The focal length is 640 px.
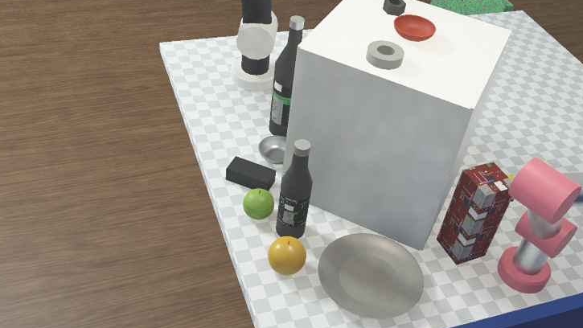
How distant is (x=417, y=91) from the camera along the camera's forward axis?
1101 millimetres

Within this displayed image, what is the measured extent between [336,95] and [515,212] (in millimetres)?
539

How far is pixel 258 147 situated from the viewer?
1468 mm

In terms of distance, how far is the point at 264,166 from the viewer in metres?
1.409

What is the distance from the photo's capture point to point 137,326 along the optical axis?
6.636 feet

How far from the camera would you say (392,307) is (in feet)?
3.919

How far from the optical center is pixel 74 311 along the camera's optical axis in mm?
2042

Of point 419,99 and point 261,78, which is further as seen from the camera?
point 261,78

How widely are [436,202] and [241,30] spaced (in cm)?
65.6

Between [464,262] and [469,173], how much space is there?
210 millimetres

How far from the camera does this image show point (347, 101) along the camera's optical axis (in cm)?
118.2

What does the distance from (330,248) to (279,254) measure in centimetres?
12.5

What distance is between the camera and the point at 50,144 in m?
2.599

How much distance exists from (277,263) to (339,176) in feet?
0.737

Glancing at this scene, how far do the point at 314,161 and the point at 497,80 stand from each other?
0.781m

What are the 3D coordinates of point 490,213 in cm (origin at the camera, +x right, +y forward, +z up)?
(37.7, 121.6, -9.4)

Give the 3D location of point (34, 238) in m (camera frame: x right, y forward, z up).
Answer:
(-0.888, 2.241, -0.257)

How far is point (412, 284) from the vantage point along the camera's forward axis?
4.059ft

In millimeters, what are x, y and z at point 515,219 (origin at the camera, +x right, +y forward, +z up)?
(496, 1417, -122)
